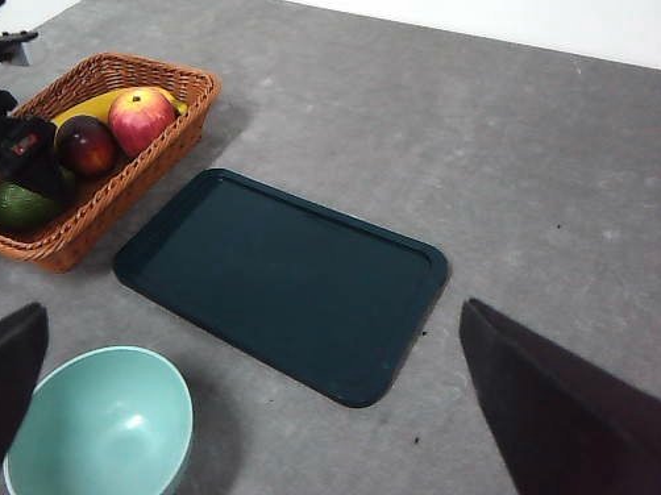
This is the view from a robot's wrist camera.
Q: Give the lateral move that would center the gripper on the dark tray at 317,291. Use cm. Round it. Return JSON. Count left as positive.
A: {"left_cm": -5}
